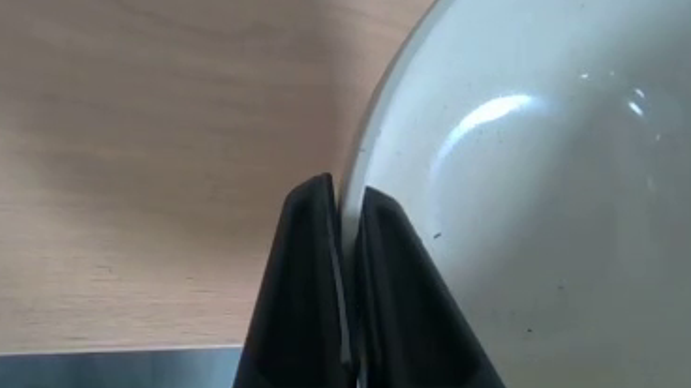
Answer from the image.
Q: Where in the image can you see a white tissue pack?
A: white tissue pack not visible
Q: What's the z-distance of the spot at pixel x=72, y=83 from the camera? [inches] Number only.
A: 7.4
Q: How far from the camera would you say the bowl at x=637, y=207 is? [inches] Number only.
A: 6.7
